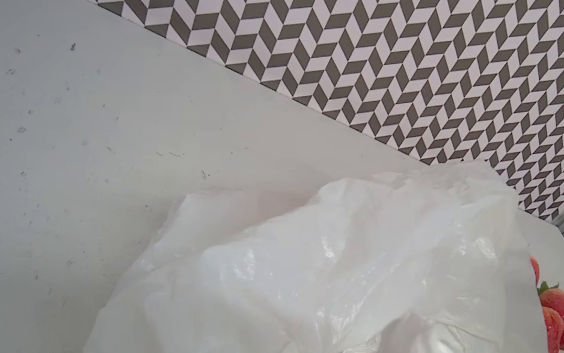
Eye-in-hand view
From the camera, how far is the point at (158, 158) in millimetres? 399
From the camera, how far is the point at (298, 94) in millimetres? 627
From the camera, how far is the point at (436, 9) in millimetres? 570
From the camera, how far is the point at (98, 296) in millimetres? 277
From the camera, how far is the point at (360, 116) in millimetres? 648
